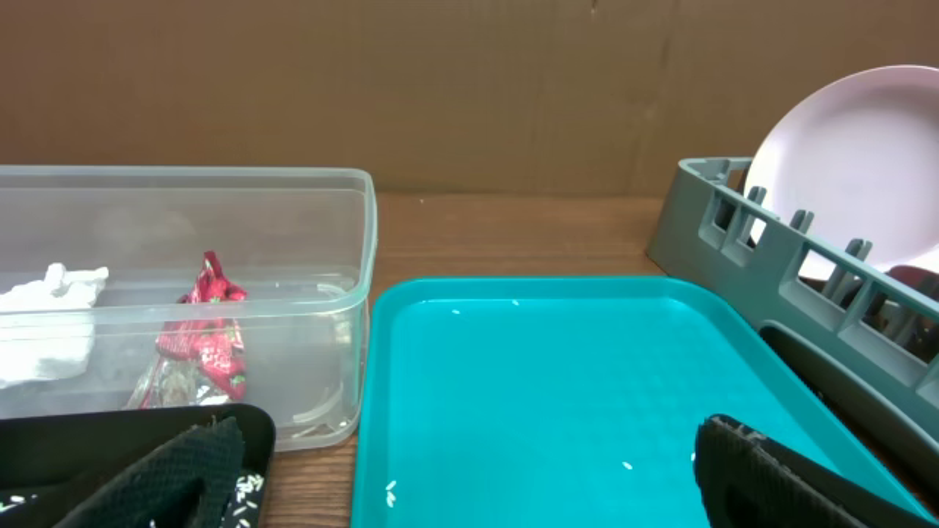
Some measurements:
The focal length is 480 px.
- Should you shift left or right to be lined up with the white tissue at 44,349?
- Left
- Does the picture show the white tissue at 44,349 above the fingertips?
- Yes
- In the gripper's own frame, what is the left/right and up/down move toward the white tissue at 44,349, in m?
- 0.194 m to the left / 0.057 m down
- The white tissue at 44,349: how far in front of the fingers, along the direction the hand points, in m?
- 0.105 m
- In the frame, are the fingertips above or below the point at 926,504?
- Above
